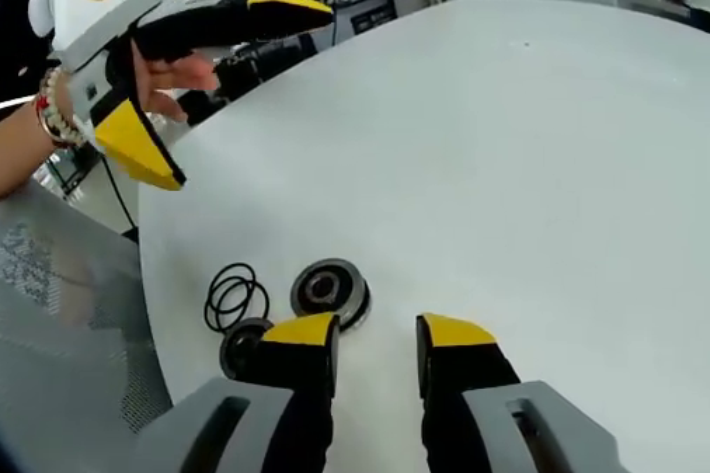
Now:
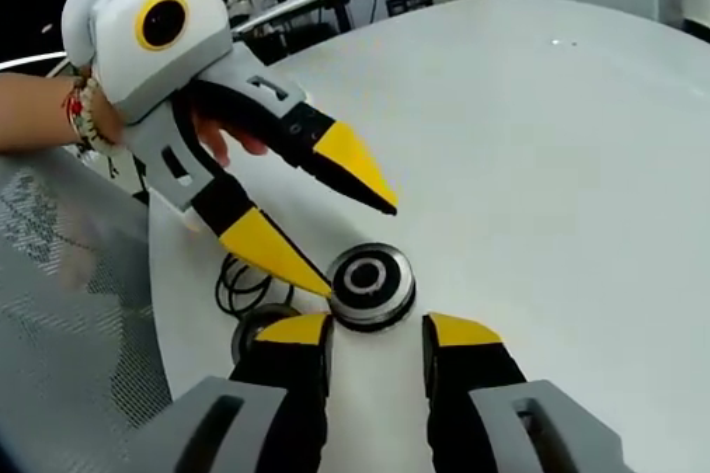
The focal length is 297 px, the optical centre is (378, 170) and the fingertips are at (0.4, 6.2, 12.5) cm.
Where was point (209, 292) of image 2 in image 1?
[199, 313]
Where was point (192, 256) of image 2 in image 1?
[182, 284]
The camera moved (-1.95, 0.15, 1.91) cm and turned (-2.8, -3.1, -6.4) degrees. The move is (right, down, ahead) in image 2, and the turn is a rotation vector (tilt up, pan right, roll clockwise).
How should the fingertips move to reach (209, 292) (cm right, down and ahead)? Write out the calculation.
In image 1: (199, 313)
Lens distortion: too large to triangulate
Estimated depth ≈ 15.7 cm
Right of the camera ≈ -10.8 cm
Down from the camera ≈ 7.8 cm
From the fingertips = (right, down, depth) − fingertips = (-10.8, 7.8, 15.7) − (0.4, 6.2, 12.5) = (-11.2, 1.6, 3.2) cm
Between the fingers? no
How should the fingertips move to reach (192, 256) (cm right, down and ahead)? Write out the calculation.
In image 1: (182, 284)
Lens distortion: too large to triangulate
Estimated depth ≈ 18.5 cm
Right of the camera ≈ -13.9 cm
Down from the camera ≈ 6.4 cm
From the fingertips = (right, down, depth) − fingertips = (-13.9, 6.4, 18.5) − (0.4, 6.2, 12.5) = (-14.3, 0.2, 6.0) cm
Between the fingers? no
